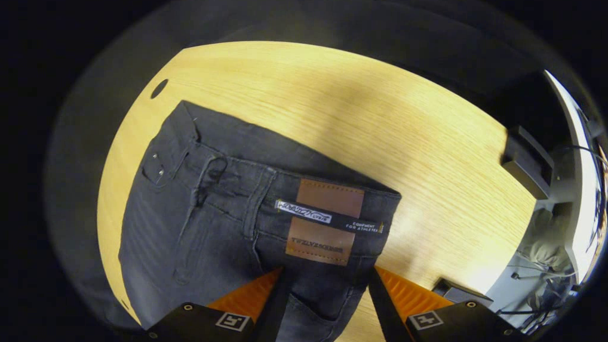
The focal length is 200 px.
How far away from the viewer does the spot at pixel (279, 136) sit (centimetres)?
Roughly 17.9 cm.
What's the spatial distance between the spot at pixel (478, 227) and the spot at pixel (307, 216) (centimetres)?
Roughly 15.3 cm.
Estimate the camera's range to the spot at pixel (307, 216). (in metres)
Roughly 0.141 m.
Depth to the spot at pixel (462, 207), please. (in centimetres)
Roughly 11.8 cm.
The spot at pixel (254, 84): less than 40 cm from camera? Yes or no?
Yes.
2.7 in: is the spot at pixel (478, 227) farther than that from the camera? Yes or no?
Yes.
